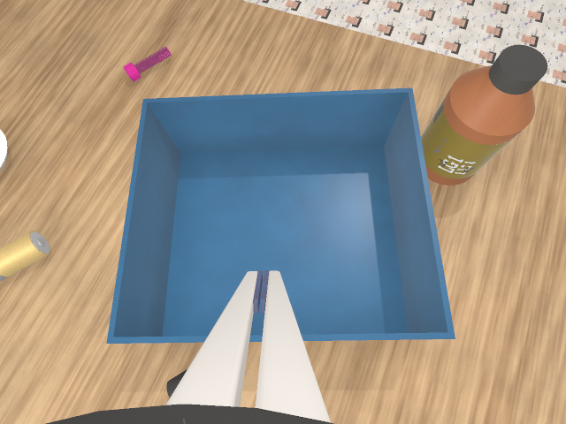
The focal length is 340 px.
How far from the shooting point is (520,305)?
0.293 m

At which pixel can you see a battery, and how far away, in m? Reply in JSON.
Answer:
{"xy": [22, 253], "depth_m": 0.304}

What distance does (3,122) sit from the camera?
381 millimetres

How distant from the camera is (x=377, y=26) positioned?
1579mm

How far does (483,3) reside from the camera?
1595mm

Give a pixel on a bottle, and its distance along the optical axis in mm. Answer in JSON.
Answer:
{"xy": [482, 115], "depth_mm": 246}

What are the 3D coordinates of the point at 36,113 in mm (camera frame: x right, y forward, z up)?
(-274, 383, 110)

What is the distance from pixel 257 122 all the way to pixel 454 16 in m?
1.714

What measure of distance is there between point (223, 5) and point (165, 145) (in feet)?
0.743

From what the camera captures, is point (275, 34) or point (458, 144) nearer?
point (458, 144)

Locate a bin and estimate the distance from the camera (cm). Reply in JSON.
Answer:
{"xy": [284, 212], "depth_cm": 32.7}

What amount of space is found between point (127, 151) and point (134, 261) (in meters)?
0.160

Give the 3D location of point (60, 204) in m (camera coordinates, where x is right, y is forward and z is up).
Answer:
(-0.222, 0.344, 0.007)

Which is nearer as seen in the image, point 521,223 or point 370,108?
point 370,108

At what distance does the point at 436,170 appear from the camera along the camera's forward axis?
0.318 metres

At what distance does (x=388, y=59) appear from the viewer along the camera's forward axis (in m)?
0.387

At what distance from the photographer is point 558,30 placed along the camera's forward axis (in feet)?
4.998

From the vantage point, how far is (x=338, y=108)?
28.7 centimetres

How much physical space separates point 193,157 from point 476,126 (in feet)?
0.831

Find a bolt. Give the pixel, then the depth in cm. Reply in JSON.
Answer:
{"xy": [146, 64], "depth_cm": 38.5}

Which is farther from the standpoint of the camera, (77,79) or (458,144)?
(77,79)
